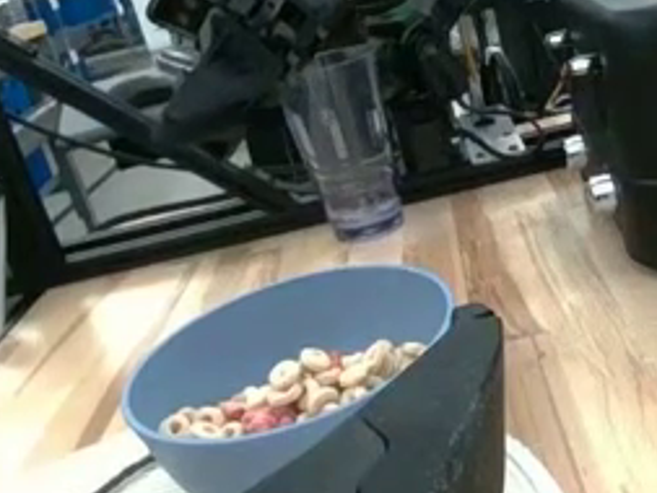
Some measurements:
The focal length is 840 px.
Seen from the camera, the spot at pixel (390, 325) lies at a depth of 0.433 meters.
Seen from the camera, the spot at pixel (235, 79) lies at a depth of 0.590 meters.
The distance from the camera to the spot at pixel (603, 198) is 0.549 meters.
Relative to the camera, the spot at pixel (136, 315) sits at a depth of 0.706 meters.
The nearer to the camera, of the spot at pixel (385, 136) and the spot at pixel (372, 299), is the spot at pixel (372, 299).
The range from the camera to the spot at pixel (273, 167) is 0.801 meters.
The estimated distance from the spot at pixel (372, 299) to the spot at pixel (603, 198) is 0.202 meters.
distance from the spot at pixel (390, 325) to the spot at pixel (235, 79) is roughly 0.237 meters
